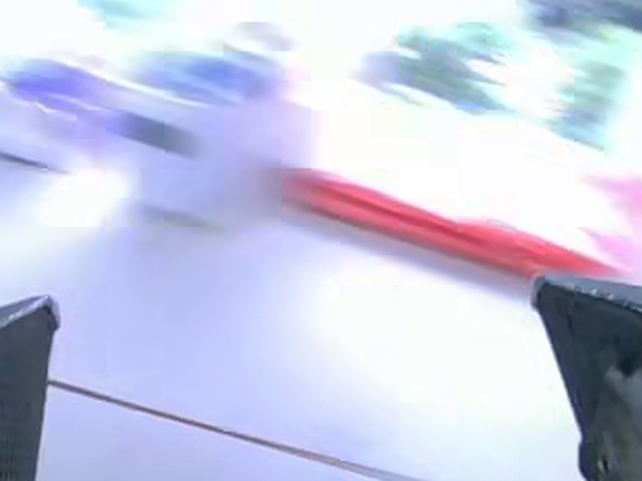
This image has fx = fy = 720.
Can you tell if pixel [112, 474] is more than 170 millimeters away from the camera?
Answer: Yep
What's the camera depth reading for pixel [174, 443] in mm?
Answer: About 294 millimeters
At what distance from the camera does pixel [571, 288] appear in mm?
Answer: About 96 millimeters
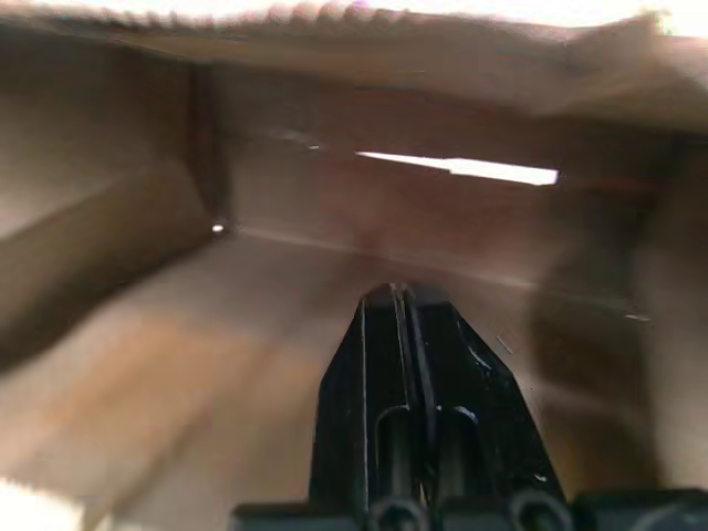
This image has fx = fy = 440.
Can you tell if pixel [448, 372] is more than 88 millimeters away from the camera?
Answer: Nope
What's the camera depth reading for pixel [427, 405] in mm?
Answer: About 64 millimeters
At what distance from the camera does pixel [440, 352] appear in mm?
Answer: About 72 millimeters
